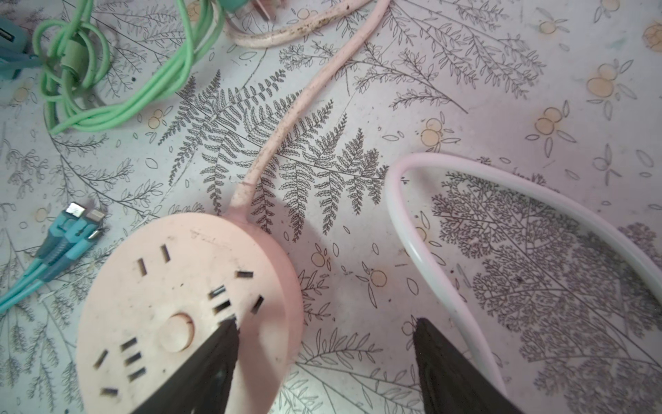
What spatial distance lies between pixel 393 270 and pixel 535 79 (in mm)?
130

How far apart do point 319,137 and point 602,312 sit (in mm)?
164

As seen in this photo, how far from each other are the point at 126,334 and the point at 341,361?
0.336 ft

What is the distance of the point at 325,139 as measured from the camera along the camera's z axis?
141 mm

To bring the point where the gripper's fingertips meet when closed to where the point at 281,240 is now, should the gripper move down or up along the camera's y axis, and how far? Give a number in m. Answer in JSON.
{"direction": "up", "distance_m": 0.029}

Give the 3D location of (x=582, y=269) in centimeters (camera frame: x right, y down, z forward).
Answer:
(12.6, 3.2, 11.4)

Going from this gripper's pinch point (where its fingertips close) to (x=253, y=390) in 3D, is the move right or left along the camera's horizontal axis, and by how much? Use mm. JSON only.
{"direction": "left", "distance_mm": 29}

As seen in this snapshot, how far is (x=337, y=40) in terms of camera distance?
0.498 ft

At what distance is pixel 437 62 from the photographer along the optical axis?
141mm

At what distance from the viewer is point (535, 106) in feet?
0.43

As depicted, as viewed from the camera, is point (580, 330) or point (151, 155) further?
point (151, 155)

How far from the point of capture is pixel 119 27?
17.4cm

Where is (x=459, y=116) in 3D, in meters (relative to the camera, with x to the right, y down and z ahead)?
(0.076, -0.045, 0.134)

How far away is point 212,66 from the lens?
15.9 centimetres

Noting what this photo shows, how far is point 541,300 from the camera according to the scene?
114 mm

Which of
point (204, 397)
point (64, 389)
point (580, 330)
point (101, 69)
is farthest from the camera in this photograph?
point (101, 69)

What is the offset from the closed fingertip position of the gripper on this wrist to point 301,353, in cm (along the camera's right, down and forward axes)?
(-1.2, 2.5, 2.8)

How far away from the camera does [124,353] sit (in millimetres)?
106

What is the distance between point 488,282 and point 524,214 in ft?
0.13

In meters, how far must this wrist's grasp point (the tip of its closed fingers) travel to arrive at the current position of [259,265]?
0.04

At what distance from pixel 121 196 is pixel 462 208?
20.8 centimetres

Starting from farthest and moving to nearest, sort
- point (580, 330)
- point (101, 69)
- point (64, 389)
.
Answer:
point (101, 69)
point (64, 389)
point (580, 330)

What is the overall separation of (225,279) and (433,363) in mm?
88

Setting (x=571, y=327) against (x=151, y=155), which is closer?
(x=571, y=327)

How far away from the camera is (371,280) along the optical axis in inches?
4.91

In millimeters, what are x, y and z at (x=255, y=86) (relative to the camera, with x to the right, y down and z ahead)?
(-47, -69, 153)

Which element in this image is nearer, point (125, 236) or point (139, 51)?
point (125, 236)
